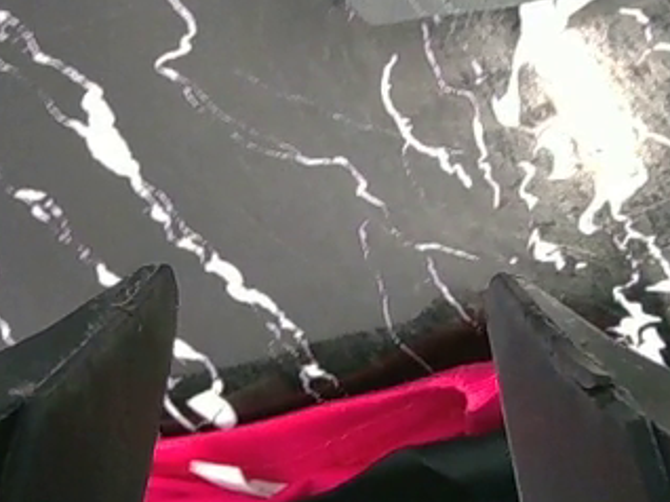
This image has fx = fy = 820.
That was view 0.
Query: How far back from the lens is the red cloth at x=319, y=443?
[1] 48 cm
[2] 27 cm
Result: 2
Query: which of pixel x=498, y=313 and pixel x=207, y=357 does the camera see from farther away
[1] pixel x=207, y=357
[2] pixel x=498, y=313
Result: 1
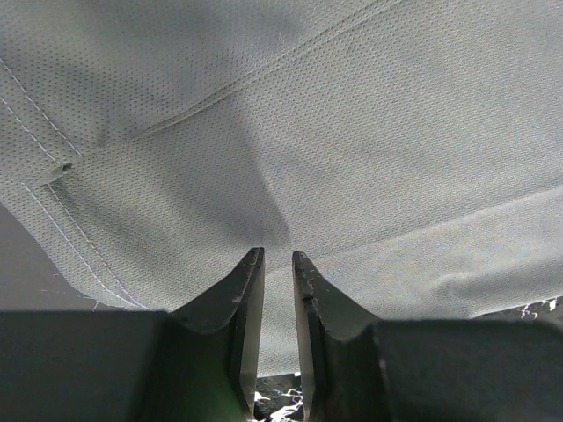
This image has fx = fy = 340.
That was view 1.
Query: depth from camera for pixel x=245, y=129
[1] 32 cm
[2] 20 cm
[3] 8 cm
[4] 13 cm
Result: 4
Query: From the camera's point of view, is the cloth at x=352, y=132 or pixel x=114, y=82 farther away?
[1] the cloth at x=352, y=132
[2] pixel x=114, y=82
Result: 1
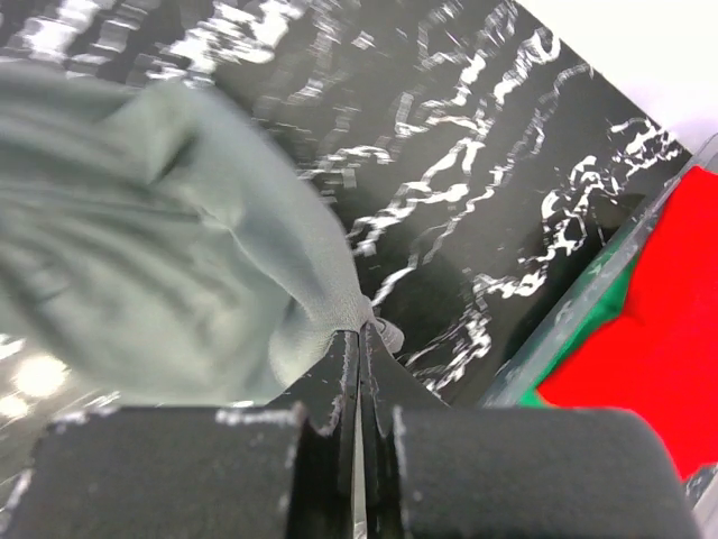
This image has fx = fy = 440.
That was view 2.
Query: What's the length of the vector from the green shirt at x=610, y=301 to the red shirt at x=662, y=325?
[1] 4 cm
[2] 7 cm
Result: 1
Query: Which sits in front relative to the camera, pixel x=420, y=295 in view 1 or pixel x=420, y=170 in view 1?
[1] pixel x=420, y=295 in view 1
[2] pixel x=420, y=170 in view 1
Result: 2
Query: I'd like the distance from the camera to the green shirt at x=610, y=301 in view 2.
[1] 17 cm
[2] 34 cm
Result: 2
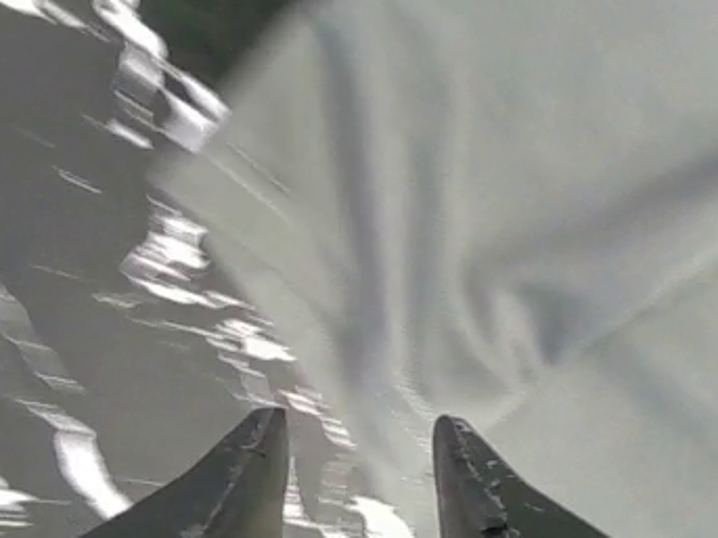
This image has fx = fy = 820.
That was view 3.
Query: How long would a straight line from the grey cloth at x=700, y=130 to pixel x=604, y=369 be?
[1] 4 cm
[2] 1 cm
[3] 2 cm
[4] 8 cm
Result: 4
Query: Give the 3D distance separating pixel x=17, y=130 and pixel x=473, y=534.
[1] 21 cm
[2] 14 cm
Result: 1
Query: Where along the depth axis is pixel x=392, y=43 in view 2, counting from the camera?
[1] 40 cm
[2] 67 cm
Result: 1
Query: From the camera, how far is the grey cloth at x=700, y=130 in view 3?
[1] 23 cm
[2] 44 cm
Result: 1
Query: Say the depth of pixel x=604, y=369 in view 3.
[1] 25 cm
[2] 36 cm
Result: 1
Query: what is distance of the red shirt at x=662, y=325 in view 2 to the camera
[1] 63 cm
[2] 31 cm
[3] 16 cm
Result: 2
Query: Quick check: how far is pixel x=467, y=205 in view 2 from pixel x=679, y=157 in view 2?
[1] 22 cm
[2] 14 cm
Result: 1
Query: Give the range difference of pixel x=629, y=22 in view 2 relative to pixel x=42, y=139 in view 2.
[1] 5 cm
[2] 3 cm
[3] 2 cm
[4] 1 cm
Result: 1
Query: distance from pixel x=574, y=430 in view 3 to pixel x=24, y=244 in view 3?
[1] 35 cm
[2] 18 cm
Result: 2
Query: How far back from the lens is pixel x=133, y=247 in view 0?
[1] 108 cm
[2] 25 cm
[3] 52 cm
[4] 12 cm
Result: 2
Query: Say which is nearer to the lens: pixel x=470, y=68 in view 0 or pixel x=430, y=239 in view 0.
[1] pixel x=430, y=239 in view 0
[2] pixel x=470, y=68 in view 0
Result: 2
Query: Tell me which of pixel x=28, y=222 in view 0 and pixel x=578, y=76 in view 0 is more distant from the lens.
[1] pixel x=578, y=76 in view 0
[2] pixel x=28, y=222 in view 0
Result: 2
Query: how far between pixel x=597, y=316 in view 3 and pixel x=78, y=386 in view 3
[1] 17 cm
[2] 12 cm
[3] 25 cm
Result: 1
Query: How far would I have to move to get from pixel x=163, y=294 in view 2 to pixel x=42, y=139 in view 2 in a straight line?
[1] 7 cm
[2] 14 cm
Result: 2
